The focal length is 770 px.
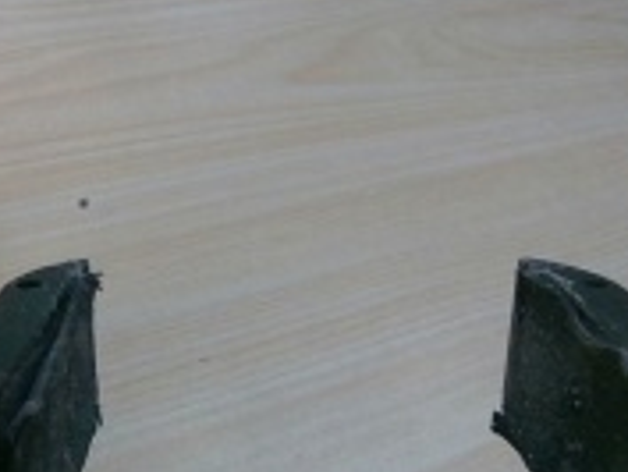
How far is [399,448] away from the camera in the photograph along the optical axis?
17.5 centimetres

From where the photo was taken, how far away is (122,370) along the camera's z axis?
0.169m

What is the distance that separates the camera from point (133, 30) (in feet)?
0.856

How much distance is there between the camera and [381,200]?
0.233 metres

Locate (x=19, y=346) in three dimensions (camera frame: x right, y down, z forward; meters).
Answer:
(-0.030, 0.011, 0.075)

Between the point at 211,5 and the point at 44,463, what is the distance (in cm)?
23.6

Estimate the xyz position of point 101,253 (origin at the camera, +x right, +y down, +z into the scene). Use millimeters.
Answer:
(-54, 5, 191)

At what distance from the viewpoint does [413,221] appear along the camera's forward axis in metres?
0.230

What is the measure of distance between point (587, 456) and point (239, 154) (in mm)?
161

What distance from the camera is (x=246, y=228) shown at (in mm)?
210

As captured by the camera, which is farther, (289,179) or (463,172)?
(463,172)

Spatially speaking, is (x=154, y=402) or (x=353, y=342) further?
(x=353, y=342)

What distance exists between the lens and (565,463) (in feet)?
0.298

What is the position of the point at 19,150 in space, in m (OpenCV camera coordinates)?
(-0.082, -0.024, 0.207)

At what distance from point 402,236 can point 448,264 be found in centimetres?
1.5

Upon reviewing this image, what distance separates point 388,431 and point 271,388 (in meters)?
0.028

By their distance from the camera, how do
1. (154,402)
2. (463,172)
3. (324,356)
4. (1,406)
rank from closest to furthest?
(1,406), (154,402), (324,356), (463,172)

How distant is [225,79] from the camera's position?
10.01 inches

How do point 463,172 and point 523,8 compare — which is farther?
point 523,8

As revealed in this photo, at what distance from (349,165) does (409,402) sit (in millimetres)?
84

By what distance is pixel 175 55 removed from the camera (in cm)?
25.7

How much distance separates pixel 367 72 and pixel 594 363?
20.8 centimetres

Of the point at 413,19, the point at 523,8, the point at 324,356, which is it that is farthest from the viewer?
the point at 523,8
